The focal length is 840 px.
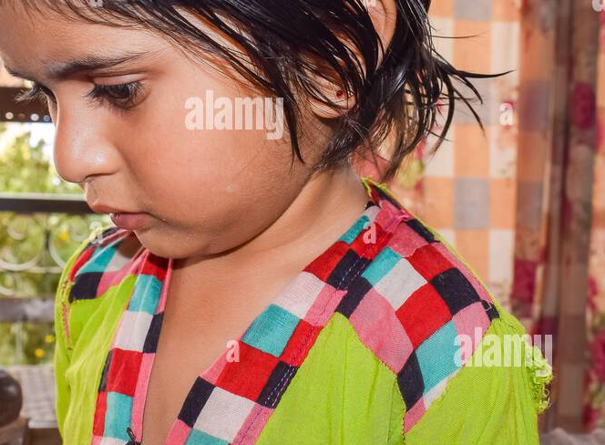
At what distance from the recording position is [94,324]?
32.9 inches

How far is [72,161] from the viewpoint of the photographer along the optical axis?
570 mm

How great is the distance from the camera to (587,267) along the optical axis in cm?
242

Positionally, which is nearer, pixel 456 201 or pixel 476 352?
pixel 476 352

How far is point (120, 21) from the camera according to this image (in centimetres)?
55

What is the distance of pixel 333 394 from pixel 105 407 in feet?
0.69

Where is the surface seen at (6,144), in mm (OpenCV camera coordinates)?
(-977, -256, 2715)

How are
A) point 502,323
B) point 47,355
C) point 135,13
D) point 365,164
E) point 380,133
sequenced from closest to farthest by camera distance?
point 135,13
point 502,323
point 380,133
point 365,164
point 47,355

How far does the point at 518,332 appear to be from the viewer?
0.66 m

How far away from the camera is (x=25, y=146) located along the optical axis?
272cm

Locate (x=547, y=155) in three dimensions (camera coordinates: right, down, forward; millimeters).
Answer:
(670, -187, 2379)

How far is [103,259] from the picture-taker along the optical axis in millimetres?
873

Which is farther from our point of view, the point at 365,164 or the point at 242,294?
the point at 365,164

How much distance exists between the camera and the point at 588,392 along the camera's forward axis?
248cm

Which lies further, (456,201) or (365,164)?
(456,201)

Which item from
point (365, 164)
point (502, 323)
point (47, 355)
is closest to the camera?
point (502, 323)

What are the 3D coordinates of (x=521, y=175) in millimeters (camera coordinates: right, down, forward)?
(607, -134, 2410)

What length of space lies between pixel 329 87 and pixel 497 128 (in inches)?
68.3

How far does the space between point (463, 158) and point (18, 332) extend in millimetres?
1591

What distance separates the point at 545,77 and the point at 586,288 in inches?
23.7

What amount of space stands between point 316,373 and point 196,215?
0.52 feet

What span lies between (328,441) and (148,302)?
220mm

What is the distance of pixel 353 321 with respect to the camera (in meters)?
0.67
